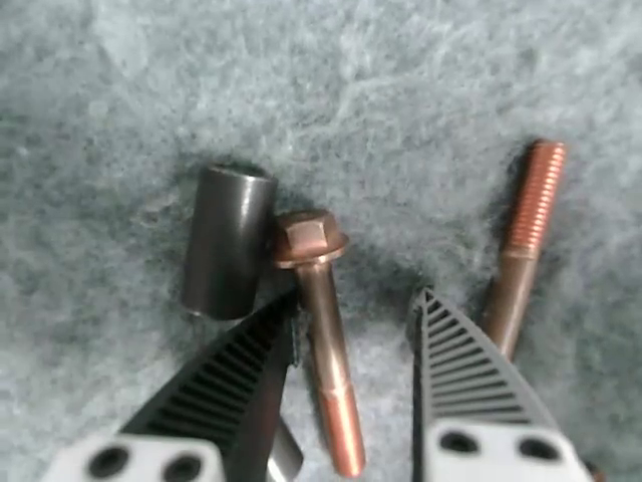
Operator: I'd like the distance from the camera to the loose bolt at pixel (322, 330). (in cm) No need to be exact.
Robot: around 11 cm
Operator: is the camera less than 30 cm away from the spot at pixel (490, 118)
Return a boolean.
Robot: true
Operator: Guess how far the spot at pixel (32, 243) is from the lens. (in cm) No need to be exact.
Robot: around 11 cm
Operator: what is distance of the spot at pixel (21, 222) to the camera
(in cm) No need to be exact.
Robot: around 11 cm
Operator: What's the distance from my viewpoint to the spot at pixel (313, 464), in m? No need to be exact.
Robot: around 0.13 m
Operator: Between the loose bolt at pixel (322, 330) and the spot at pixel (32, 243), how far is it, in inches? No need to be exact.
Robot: around 3 in
